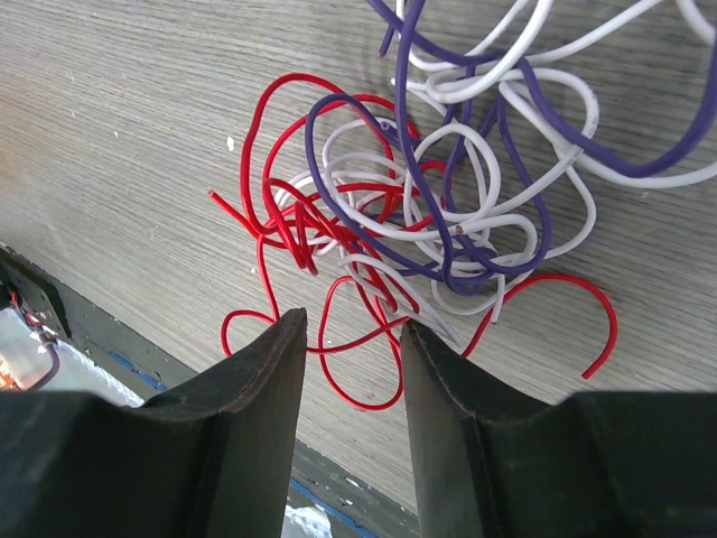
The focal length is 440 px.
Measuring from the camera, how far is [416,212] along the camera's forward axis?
0.14 m

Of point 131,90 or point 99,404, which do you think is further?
point 131,90

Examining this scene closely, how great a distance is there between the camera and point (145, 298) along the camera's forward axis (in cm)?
29.6

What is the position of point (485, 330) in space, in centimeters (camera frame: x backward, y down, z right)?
(-15.1, 2.1, 4.3)

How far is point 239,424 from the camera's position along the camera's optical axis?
0.222 ft

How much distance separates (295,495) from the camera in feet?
1.07

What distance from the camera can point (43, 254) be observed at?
0.36 m

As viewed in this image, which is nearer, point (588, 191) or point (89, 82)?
point (588, 191)

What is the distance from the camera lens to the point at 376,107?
0.425 feet

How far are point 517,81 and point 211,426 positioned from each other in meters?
0.09

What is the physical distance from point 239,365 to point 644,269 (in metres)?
0.10

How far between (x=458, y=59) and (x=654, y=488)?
91mm

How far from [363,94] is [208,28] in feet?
0.21

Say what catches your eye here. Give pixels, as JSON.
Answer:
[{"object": "cables", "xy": [426, 214]}]

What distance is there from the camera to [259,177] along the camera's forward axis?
0.17m

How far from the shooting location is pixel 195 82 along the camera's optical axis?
0.17 m

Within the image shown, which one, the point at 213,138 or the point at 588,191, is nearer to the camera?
the point at 588,191

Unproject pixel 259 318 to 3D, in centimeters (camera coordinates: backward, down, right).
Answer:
(-22.8, 2.6, -5.2)
